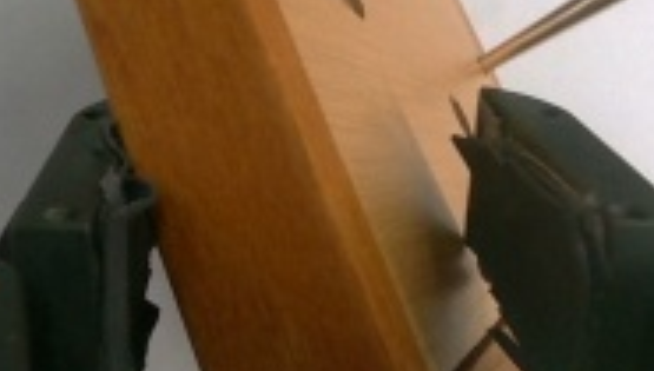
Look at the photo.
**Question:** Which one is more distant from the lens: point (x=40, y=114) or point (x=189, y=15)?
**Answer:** point (x=40, y=114)

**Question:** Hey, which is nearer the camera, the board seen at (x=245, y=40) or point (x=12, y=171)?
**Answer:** board seen at (x=245, y=40)

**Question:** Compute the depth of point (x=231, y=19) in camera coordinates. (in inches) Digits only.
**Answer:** 2.9

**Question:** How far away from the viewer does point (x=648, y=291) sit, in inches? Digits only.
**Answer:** 3.0

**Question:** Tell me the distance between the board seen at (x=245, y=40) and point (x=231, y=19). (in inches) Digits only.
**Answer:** 0.1

